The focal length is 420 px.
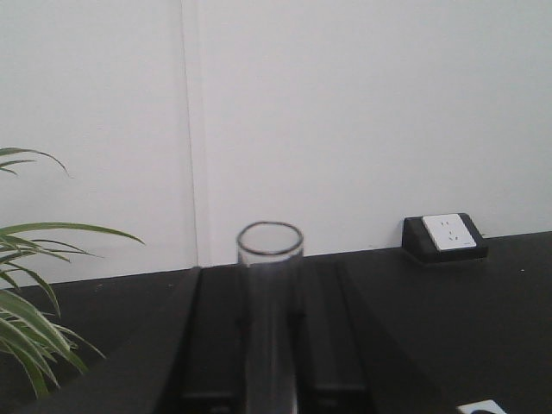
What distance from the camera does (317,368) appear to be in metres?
0.079

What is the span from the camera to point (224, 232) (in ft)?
2.781

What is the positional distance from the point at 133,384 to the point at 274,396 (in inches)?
1.72

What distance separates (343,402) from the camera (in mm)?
74

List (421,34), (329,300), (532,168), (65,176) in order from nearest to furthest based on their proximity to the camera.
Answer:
(329,300) < (65,176) < (421,34) < (532,168)

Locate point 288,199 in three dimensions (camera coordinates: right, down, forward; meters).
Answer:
(0.044, 0.022, 0.858)

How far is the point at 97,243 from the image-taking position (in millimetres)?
796

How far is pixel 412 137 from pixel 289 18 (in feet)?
1.138

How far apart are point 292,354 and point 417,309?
0.683 meters

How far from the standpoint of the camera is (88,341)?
634mm

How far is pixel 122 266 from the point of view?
2.691 feet

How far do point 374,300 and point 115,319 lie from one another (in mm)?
431

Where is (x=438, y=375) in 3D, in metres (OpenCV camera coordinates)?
(0.225, 0.244, 0.563)

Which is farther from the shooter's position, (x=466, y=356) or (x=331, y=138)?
(x=331, y=138)

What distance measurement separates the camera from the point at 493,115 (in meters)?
0.904

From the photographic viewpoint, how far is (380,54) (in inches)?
32.06

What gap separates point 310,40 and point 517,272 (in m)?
0.591

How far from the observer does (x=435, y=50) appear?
2.740 ft

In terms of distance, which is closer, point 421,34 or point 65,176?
point 65,176

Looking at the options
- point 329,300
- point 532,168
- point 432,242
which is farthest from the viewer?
point 532,168

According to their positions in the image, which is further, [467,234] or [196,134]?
[467,234]

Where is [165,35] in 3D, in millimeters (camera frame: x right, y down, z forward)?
(-171, -258, 721)

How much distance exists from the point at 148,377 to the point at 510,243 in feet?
3.448
